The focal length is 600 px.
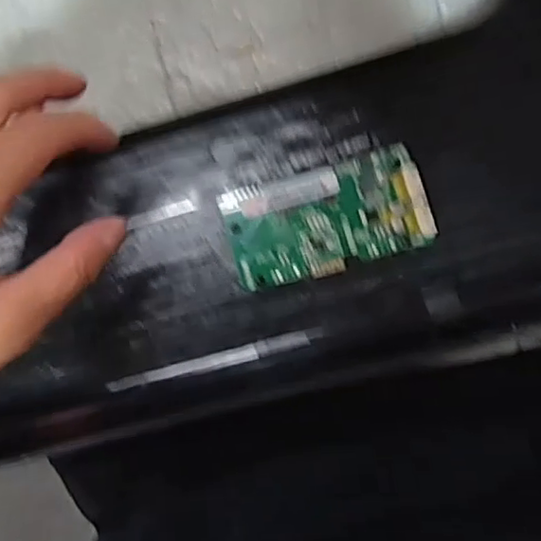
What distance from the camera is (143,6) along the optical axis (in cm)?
31.0

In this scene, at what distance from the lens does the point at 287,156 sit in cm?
30.4

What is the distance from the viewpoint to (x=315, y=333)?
1.013 feet

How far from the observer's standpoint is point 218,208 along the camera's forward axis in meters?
0.30

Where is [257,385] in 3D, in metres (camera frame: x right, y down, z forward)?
(-0.009, 0.060, 0.320)

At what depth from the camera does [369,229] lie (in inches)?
12.06

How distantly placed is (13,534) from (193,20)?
111.6 cm

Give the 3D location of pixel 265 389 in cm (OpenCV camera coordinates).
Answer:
(-0.5, 6.2, 32.0)

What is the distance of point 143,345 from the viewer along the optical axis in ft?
0.99

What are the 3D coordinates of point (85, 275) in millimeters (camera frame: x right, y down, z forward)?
(-65, 2, 203)

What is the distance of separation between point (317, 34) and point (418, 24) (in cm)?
5.0

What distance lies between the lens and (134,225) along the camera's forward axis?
299 mm

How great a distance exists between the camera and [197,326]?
0.999 ft

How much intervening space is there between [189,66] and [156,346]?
147mm

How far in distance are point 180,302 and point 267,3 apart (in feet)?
0.53

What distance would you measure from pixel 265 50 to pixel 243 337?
0.15 meters

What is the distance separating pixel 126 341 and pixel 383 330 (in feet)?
0.42

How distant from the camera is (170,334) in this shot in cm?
30.4
